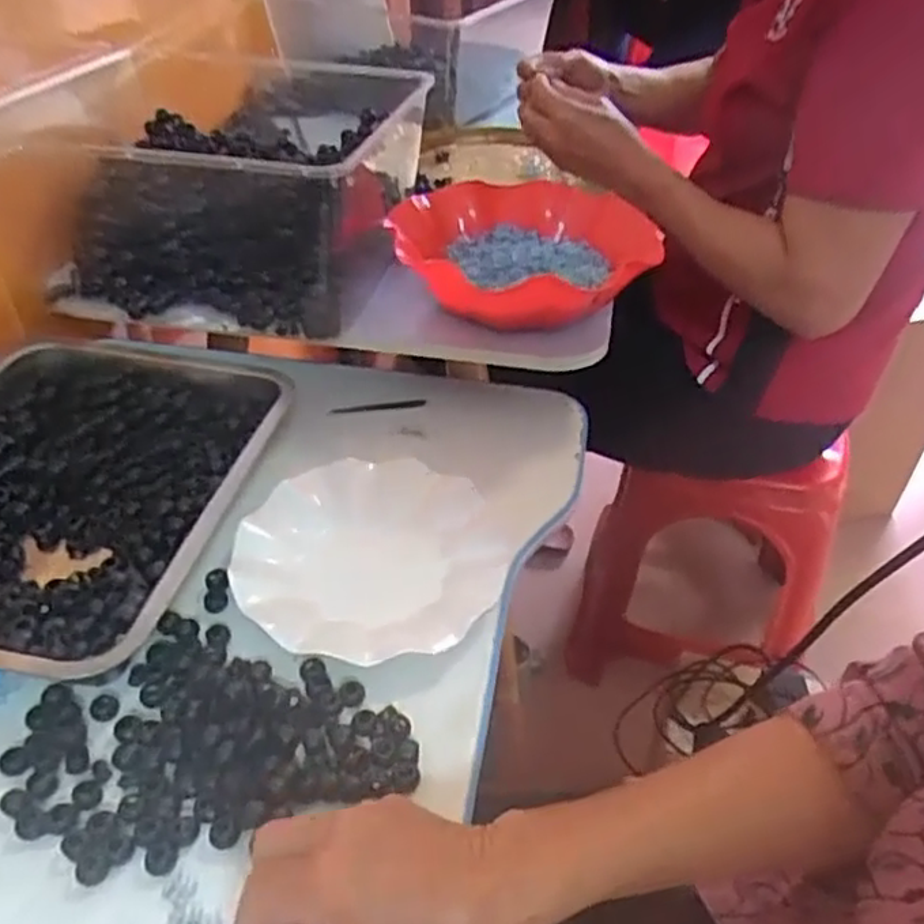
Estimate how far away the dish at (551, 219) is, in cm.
70.5
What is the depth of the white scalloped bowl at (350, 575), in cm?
57.3
